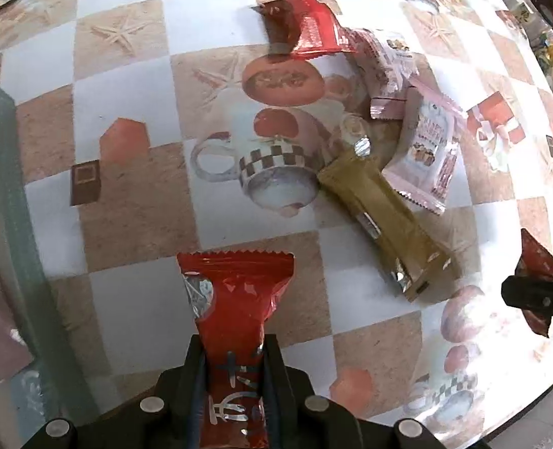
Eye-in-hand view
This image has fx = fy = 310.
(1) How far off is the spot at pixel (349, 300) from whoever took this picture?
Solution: 175 mm.
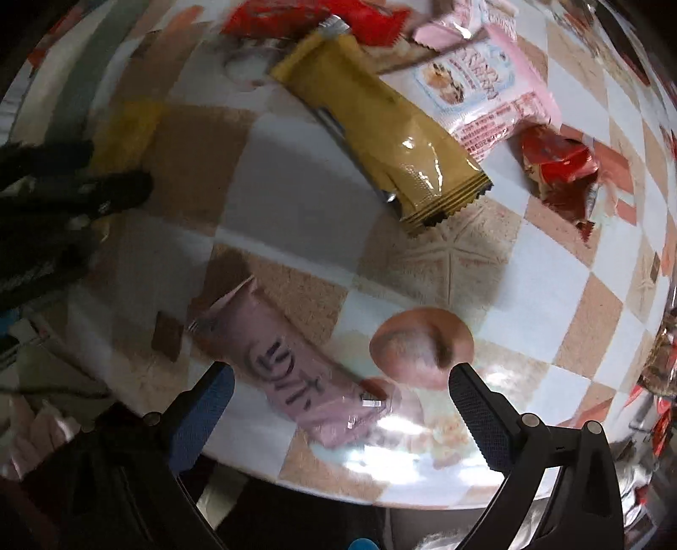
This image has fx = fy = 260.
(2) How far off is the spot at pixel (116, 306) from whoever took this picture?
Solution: 146 mm.
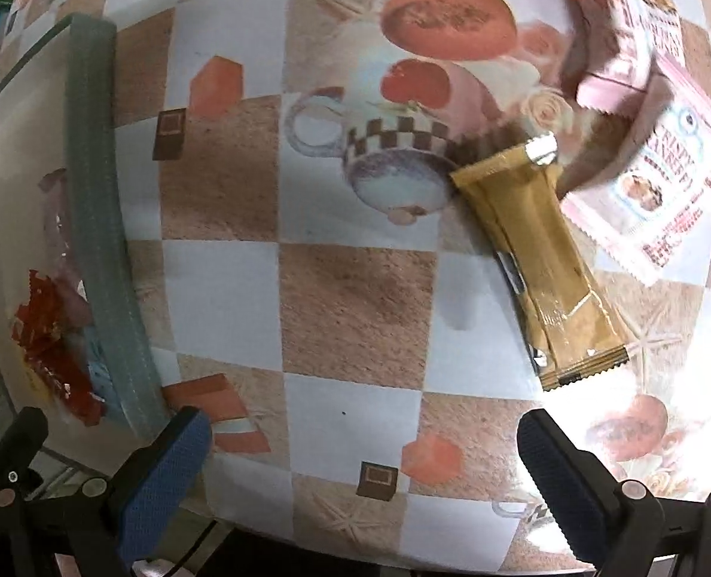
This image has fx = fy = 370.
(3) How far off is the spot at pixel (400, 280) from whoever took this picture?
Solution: 139 mm.
